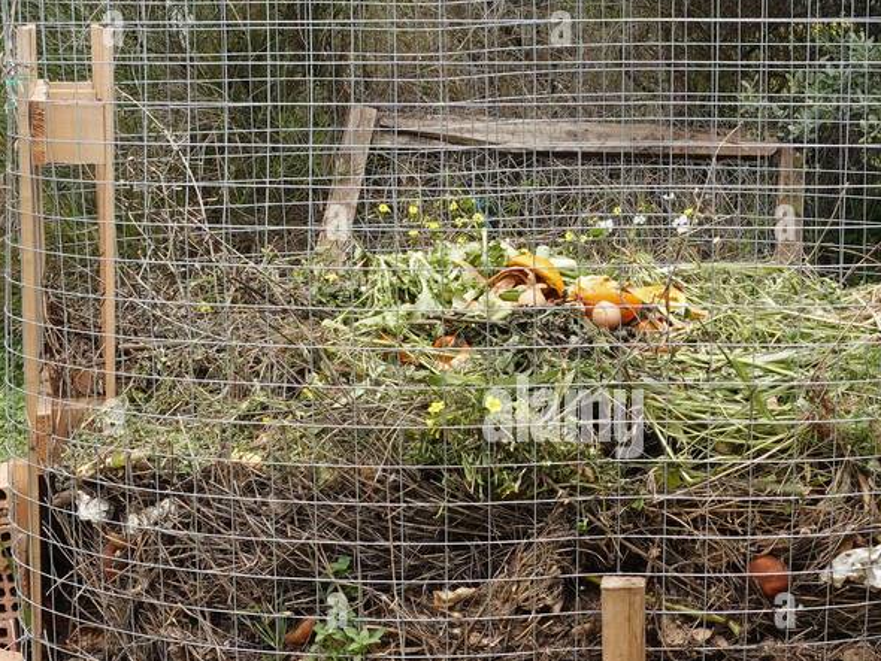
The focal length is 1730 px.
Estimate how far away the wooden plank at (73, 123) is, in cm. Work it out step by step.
Edges: (68, 82), (68, 166)
True size ≈ 20.5 cm
Apparent size = 166 - 82 = 84 px
Distance = focal length * true size / apparent size = 1730 * 20.5 / 84 = 422.2 cm
